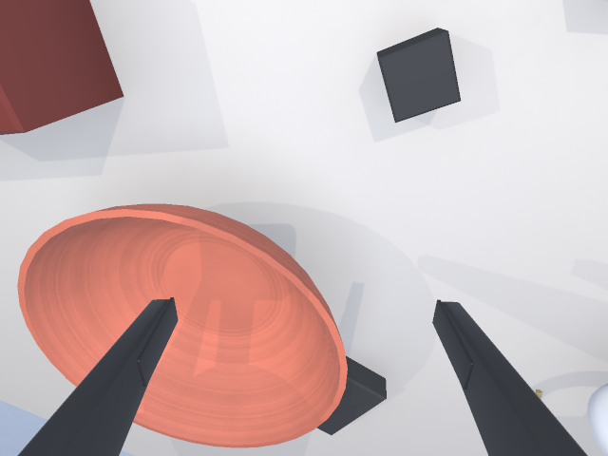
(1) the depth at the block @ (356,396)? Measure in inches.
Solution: 8.5 inches
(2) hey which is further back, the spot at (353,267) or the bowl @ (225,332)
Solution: the bowl @ (225,332)
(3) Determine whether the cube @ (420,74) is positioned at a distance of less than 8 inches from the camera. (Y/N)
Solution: Y
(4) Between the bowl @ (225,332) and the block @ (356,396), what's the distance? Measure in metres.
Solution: 0.088 metres
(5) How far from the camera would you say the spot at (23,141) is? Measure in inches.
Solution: 7.0 inches
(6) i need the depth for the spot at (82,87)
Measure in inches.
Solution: 5.2 inches
